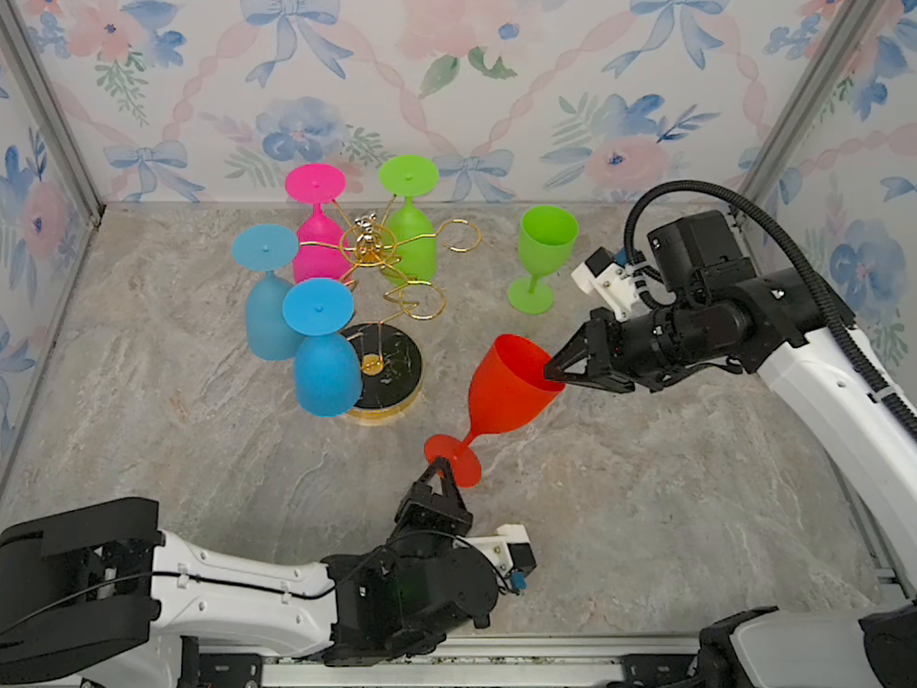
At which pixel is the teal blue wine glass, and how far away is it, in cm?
(268, 249), 77.3 cm
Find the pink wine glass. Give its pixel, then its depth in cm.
(322, 250), 77.5 cm
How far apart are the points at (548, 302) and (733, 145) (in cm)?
43.1
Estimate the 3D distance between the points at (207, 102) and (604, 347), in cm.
76.1
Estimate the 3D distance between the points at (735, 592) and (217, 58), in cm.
101.4
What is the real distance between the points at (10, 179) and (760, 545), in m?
1.154
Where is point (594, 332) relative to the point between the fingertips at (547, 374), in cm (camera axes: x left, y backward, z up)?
-3.2, 5.7, 5.0
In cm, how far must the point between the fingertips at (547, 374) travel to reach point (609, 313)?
10.7
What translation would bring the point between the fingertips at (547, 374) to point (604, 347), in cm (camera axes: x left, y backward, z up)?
-2.9, 9.6, 3.8
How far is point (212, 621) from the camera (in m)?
0.472
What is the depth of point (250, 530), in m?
0.874
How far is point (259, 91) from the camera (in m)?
1.086
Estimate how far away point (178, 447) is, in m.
0.944
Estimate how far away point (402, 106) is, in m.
1.108
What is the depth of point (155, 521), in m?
0.472
